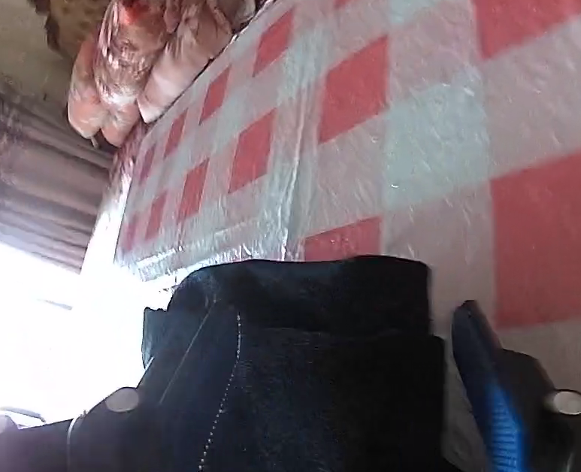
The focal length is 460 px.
Compute the depth of the point at 44,214 in camera coordinates.
(A) 69 in
(B) 173 in
(C) 275 in
(D) 109 in
D

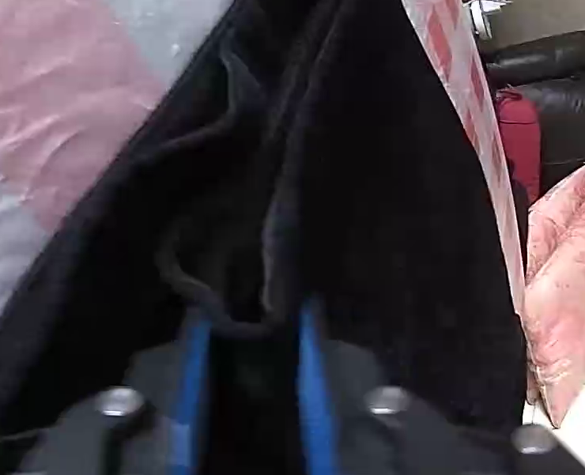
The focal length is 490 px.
Compute the depth of the point at 31,155 in camera coordinates.
(A) 6 in
(B) 4 in
B

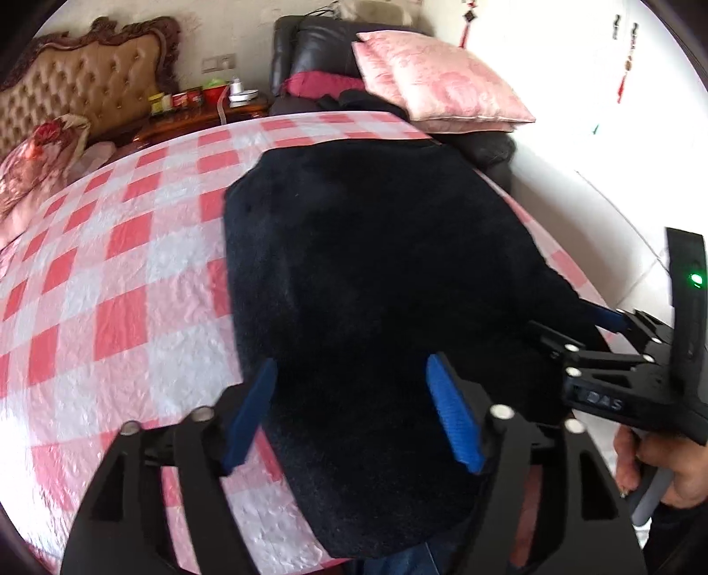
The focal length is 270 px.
Compute the depth of the point at 551,217 in camera coordinates.
(A) 32 in
(B) 50 in
(C) 21 in
(D) 78 in
A

